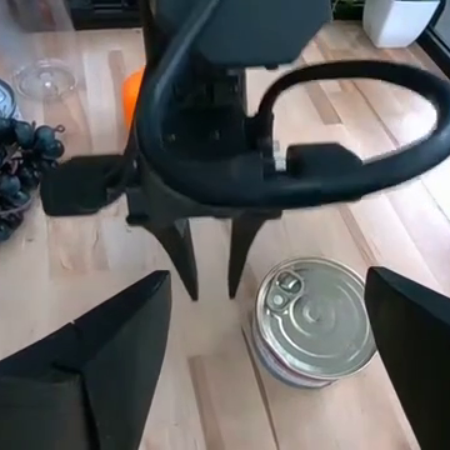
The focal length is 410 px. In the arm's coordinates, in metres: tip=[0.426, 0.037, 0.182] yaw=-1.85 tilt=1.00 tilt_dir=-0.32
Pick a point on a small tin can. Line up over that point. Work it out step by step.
Small tin can: pixel (311, 331)
Going straight down, the gripper lands at: (235, 425)
Error right in the picture ≈ 0.048 m
Error up in the picture ≈ 0.051 m
Picture right, in the arm's axes = (cos(yaw), sin(yaw)) = (cos(-1.85), sin(-1.85)) = (-0.276, -0.961)
Picture up, in the arm's axes = (-sin(yaw), cos(yaw)) = (0.961, -0.276)
Move = error right * picture right + error up * picture up = 0.048 * (-0.276, -0.961) + 0.051 * (0.961, -0.276) = (0.036, -0.060) m
Target = tip + move = (0.426, 0.037) + (0.036, -0.060) = (0.462, -0.023) m
Length of the move = sqrt(0.036^2 + (-0.060)^2) = 0.070 m
Lined up to begin with (within 0.02 m)? 0.070 >= 0.02, so no
